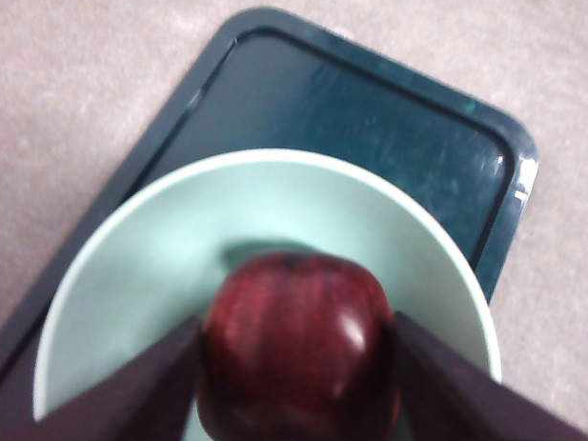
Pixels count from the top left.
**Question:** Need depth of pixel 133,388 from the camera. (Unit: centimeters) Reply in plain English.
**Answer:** Pixel 133,388 appears at a camera distance of 8.4 centimeters.

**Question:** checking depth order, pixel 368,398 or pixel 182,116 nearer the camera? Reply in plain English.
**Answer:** Measured from the camera, the closer of pixel 368,398 and pixel 182,116 is pixel 368,398.

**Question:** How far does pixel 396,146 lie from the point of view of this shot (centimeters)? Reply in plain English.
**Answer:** The depth of pixel 396,146 is 20.3 centimeters.

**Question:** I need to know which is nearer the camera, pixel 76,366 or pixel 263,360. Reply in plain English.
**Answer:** In the depth comparison of pixel 76,366 and pixel 263,360, the closer one is pixel 263,360.

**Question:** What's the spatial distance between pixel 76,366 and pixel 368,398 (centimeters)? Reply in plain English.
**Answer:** Pixel 76,366 and pixel 368,398 sit about 8.5 centimeters from each other.

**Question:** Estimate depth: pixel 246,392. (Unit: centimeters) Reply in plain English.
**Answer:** The camera depth at pixel 246,392 is 10.4 centimeters.

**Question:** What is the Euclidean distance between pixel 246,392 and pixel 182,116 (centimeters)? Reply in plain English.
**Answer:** The real-world distance between pixel 246,392 and pixel 182,116 is approximately 14.0 centimeters.

